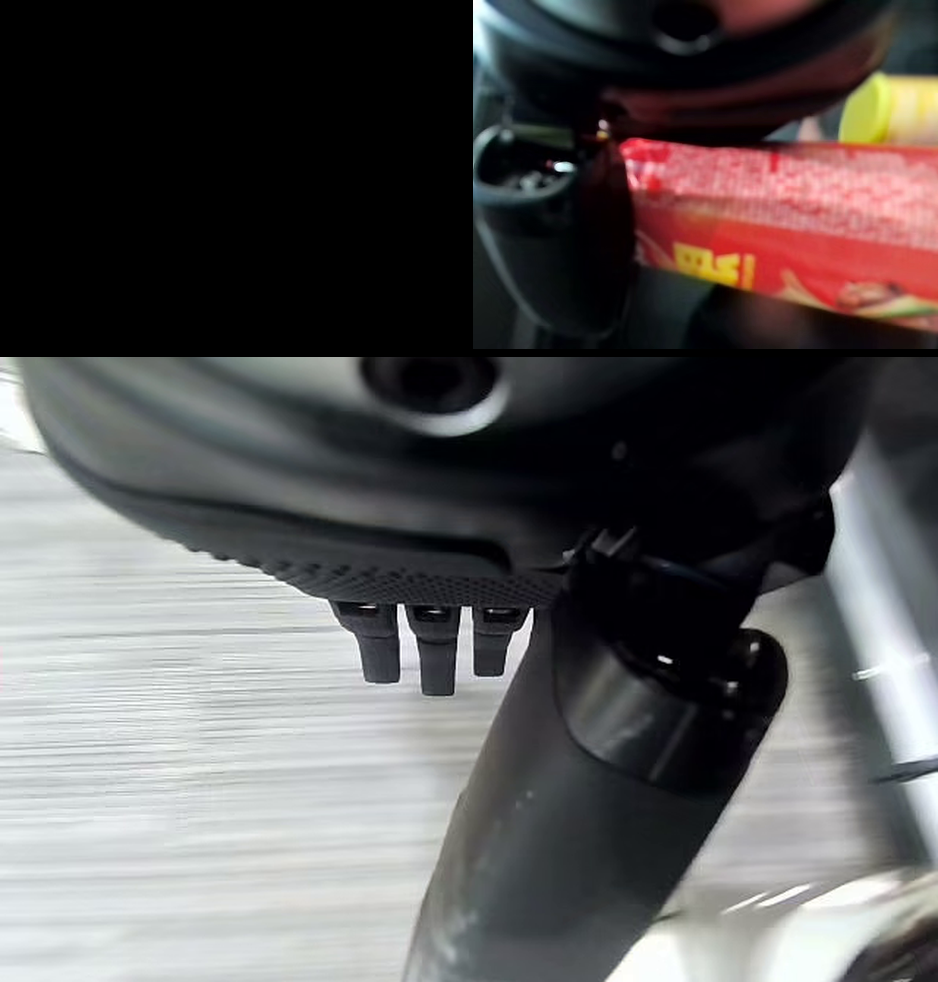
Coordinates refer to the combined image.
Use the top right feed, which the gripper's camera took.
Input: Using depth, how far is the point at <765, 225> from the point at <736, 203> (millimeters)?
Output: 12 millimeters.
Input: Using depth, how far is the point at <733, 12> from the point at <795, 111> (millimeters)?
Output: 31 millimeters.
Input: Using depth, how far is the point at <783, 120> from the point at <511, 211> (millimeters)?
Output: 74 millimeters.
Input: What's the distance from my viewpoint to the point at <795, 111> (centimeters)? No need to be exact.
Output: 6 centimeters.
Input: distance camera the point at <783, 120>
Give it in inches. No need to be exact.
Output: 3 inches.
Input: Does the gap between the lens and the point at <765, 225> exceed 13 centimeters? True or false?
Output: False.
